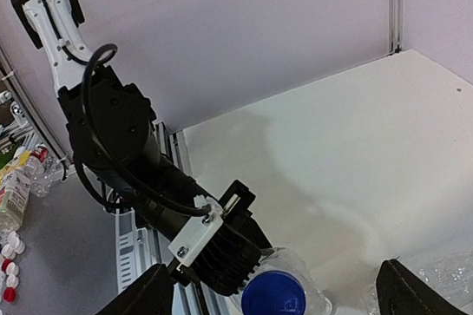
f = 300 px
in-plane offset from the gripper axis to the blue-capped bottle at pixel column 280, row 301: right: 0.3 cm / down: 2.9 cm
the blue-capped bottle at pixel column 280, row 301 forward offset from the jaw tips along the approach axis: 1.0 cm
